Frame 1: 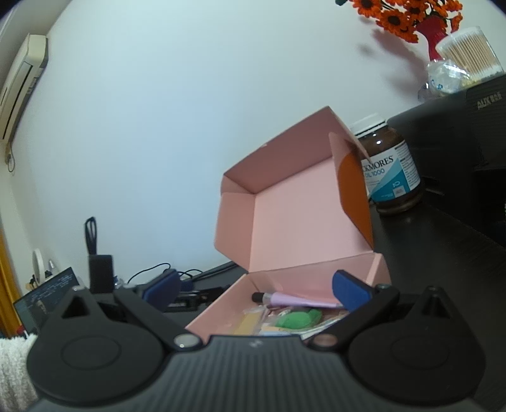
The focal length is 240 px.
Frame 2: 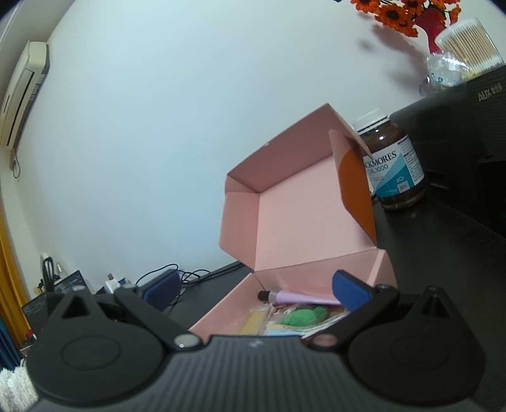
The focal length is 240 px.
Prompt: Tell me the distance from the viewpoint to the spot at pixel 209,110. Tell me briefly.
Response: It's roughly 56.7 centimetres from the lens.

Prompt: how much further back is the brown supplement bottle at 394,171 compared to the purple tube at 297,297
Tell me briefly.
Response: It's 8.7 centimetres farther away.

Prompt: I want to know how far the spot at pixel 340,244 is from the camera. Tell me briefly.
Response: Around 20.5 centimetres.

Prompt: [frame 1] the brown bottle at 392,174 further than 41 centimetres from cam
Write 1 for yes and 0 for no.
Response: 0

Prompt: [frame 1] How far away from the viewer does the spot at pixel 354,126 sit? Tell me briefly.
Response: About 34.7 centimetres from the camera.

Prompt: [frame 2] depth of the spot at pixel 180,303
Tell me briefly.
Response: That's 52.5 centimetres.

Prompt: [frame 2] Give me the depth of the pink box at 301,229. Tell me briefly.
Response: Maybe 24.7 centimetres.

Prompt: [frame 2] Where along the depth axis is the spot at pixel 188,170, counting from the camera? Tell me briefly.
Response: About 62.7 centimetres from the camera.

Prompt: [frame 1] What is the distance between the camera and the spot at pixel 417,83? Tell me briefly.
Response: I'd estimate 40.6 centimetres.

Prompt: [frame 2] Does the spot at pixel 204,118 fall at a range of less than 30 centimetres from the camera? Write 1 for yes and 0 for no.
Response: 0

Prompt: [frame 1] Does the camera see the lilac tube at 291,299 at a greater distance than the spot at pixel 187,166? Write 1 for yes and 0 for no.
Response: 0

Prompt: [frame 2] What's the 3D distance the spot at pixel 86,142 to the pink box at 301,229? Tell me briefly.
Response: They're about 91.2 centimetres apart.

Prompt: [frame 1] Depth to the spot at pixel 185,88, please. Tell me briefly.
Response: About 56.1 centimetres from the camera.

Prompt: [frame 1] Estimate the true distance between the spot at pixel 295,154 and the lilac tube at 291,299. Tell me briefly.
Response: Approximately 15.4 centimetres.

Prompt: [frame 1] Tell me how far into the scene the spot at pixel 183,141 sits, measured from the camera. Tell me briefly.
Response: I'd estimate 60.0 centimetres.

